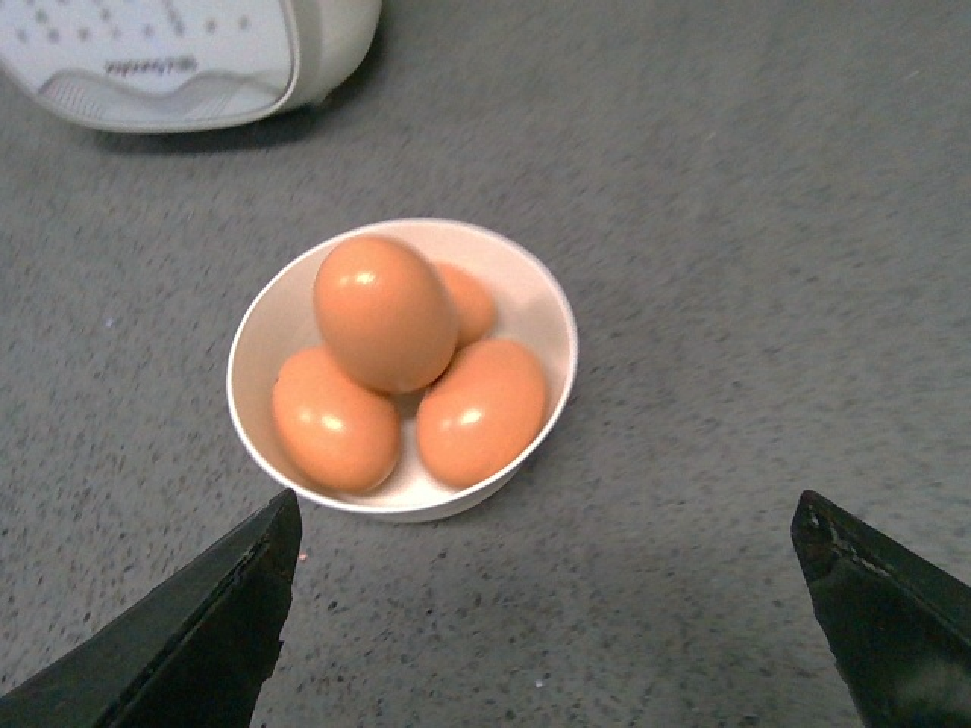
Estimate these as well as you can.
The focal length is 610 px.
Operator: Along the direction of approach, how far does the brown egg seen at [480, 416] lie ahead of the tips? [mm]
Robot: 83
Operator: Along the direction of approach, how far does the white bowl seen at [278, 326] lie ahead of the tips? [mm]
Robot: 126
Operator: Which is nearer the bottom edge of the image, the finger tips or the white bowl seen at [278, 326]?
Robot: the finger tips
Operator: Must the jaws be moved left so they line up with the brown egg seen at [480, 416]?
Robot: yes
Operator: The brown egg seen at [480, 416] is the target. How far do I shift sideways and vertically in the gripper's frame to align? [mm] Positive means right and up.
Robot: (-10, -38)
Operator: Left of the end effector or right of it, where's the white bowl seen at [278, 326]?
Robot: left
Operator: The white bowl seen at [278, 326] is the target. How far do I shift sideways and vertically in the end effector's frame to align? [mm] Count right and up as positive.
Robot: (-86, -28)
